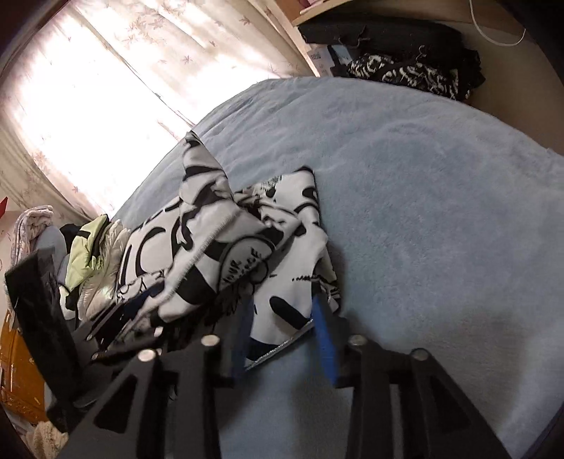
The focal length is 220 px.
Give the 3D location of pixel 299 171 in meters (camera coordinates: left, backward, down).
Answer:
(-0.023, -0.281, -0.096)

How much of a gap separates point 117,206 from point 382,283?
5.698 ft

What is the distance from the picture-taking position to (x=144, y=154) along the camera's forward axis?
1156 mm

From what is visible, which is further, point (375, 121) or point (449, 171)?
point (375, 121)

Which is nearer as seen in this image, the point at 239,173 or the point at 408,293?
the point at 408,293

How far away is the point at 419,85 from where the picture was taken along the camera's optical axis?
44.2cm

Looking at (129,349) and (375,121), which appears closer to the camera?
(129,349)

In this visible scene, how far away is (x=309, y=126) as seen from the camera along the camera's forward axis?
0.37 meters

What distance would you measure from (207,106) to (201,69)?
260mm

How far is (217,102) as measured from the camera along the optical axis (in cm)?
110.5

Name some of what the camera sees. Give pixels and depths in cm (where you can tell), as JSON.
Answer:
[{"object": "garment", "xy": [225, 247], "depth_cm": 16.4}, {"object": "sunlit floral curtain", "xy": [105, 70]}]

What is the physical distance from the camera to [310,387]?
5.34 inches

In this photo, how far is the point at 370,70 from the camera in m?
0.58

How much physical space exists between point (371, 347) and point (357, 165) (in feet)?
0.72

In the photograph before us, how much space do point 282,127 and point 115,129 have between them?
4.272 ft

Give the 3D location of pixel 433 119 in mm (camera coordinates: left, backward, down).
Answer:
(-215, -215, -175)

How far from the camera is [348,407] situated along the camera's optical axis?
112 millimetres

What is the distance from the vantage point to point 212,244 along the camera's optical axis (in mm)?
160
